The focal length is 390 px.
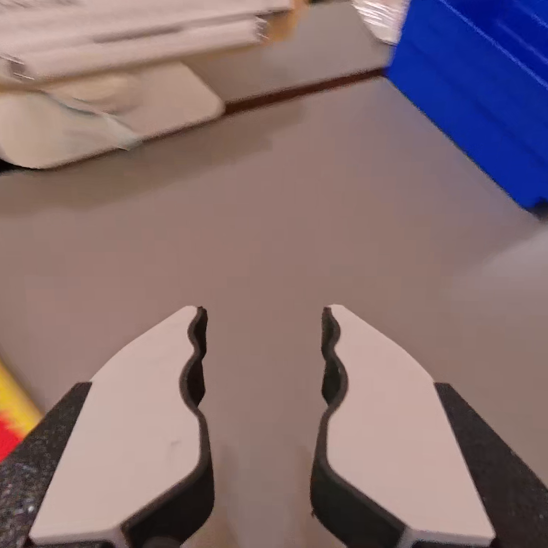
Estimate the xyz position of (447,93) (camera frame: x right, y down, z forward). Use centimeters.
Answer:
(20.5, -20.3, 51.7)

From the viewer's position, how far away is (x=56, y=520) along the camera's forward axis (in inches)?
2.18

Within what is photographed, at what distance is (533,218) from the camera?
47.2 cm

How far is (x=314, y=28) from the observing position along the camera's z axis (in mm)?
626

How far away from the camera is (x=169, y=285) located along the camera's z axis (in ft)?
1.03

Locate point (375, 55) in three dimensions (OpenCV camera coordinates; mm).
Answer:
(141, -294, 618)

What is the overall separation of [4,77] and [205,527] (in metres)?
0.30

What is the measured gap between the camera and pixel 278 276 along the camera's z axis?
13.47 inches

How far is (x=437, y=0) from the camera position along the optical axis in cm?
49.3

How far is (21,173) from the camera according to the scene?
1.151 ft

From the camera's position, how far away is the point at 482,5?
1.995ft

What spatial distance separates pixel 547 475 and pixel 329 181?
32.8cm

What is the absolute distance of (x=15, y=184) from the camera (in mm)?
342

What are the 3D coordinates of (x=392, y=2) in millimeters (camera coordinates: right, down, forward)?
(190, -424, 732)
